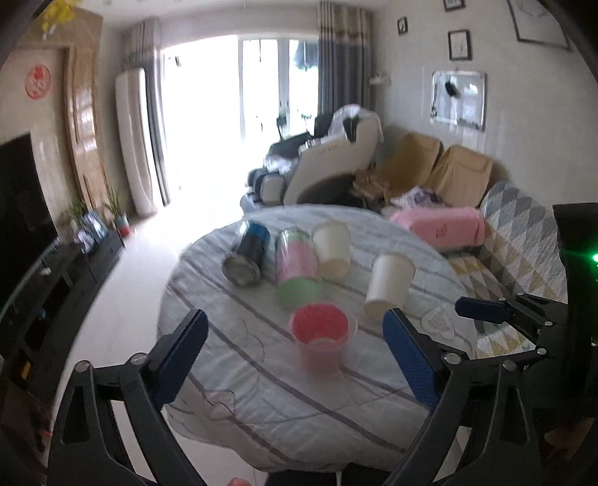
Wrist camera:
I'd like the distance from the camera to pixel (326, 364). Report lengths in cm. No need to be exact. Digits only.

22

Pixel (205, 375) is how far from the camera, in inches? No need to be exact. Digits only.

9

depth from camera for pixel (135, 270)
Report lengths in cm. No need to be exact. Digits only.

145

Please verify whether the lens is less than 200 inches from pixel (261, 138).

Yes.

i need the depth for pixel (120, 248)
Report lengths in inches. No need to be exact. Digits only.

63

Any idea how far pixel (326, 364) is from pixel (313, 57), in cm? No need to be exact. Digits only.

312

